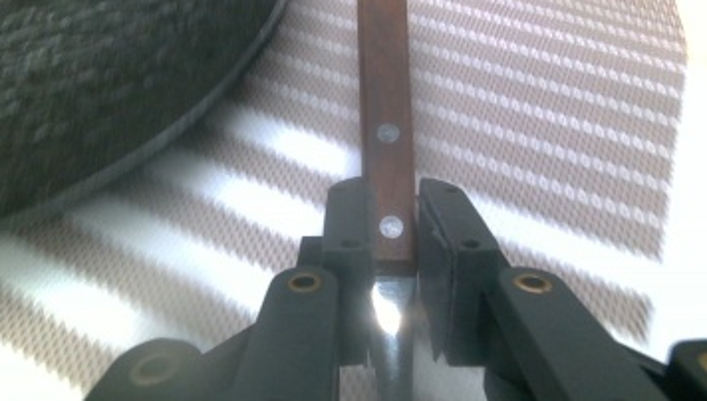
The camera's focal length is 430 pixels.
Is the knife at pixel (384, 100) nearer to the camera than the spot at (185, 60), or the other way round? I'd say the knife at pixel (384, 100).
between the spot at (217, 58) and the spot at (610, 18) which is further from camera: The spot at (610, 18), by depth.
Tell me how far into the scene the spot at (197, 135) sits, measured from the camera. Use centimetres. 13 centimeters, roughly.
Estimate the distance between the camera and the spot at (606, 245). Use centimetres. The spot at (606, 245) sits about 12 centimeters away.
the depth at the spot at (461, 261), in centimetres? 7 centimeters or so.
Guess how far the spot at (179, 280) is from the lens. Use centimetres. Close to 11 centimeters.
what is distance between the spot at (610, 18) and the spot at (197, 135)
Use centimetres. I get 15 centimeters.
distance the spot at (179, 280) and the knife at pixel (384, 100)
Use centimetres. It comes to 7 centimeters.
